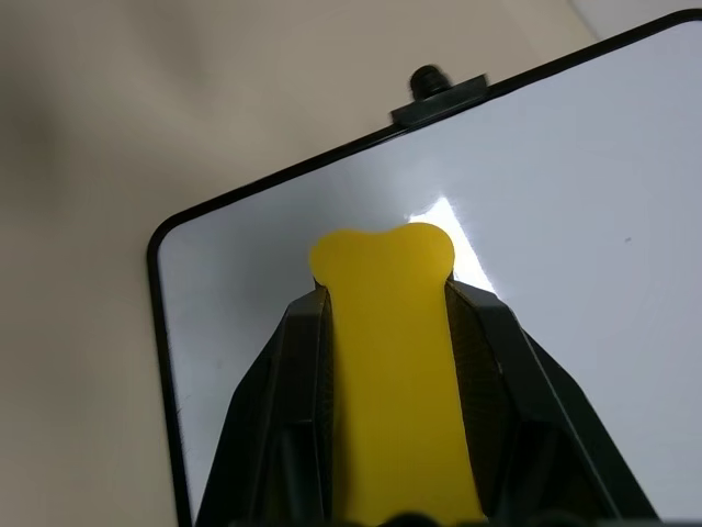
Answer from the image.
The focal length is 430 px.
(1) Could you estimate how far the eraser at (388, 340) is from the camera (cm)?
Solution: around 9.2 cm
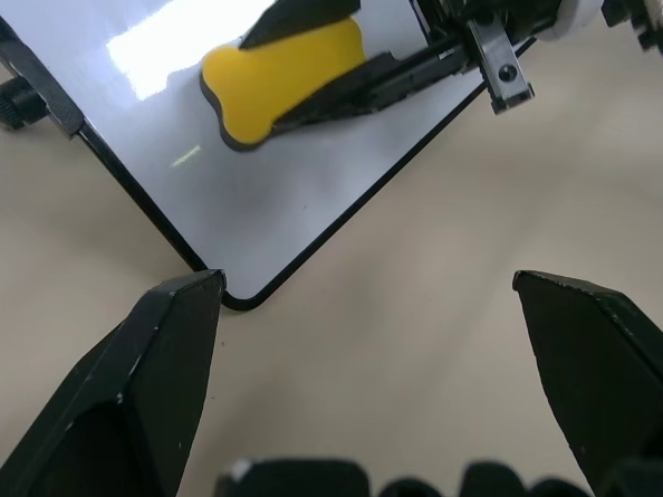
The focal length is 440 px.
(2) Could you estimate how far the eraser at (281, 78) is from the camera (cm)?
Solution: around 16.9 cm
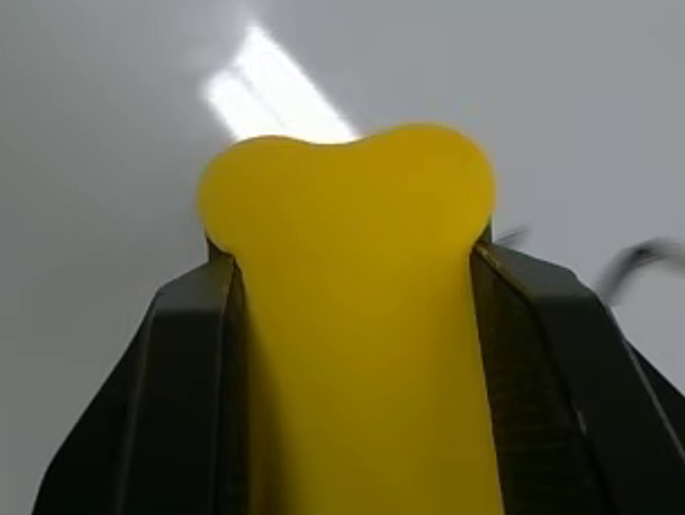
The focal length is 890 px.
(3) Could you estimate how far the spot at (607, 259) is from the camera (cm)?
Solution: around 13.4 cm
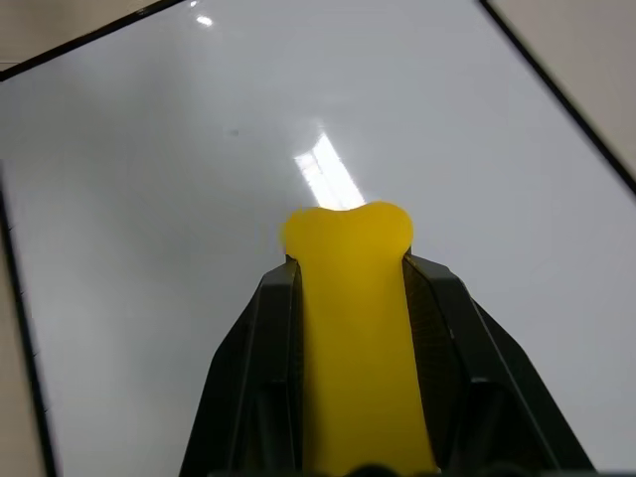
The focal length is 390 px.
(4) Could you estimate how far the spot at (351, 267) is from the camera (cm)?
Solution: around 9.5 cm
